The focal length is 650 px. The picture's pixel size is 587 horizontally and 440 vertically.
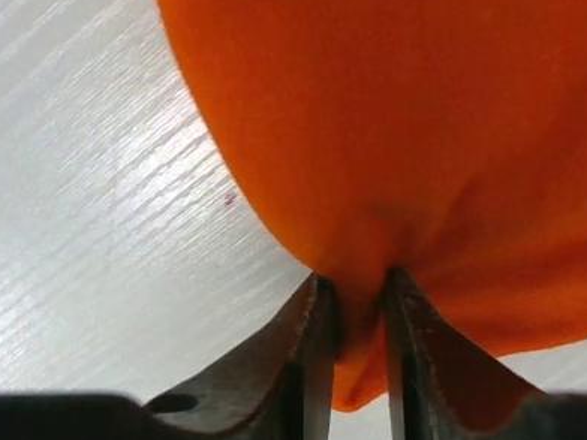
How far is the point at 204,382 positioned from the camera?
0.09 metres

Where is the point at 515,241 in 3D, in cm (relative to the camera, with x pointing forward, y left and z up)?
(13.9, -4.9, -0.5)

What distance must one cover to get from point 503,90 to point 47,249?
10.7cm

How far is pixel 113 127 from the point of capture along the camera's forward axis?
14.1 centimetres

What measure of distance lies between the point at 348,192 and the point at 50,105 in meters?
0.06

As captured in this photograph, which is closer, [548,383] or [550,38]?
[550,38]

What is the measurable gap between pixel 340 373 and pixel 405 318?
0.06 meters

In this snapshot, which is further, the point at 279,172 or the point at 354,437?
the point at 354,437

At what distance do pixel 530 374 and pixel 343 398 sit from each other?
0.05m

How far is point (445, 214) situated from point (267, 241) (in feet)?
0.14

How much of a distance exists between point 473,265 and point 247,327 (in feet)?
0.19

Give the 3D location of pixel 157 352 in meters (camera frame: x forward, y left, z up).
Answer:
(0.166, 0.033, -0.033)

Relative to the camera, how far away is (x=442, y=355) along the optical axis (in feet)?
0.30

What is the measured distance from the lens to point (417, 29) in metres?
0.12

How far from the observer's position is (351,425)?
17.5 cm

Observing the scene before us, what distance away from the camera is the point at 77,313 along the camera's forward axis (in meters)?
0.16

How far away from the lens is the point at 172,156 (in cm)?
14.3

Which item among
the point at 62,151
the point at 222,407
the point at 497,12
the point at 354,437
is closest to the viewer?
the point at 222,407

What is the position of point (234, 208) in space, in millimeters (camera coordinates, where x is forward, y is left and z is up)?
(148, 13, 3)

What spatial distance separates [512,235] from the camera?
0.14 metres

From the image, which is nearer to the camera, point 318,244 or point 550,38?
point 550,38

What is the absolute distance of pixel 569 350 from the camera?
0.526 ft

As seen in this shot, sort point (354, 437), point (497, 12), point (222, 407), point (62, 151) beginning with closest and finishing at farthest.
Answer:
point (222, 407) < point (497, 12) < point (62, 151) < point (354, 437)
